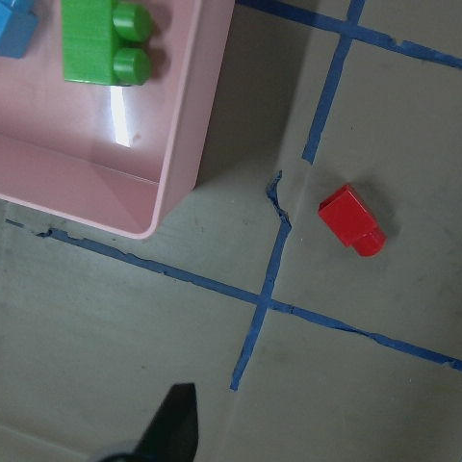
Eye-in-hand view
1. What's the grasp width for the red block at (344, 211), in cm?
Approx. 3.2 centimetres.
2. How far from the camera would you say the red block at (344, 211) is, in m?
Approx. 0.347 metres.
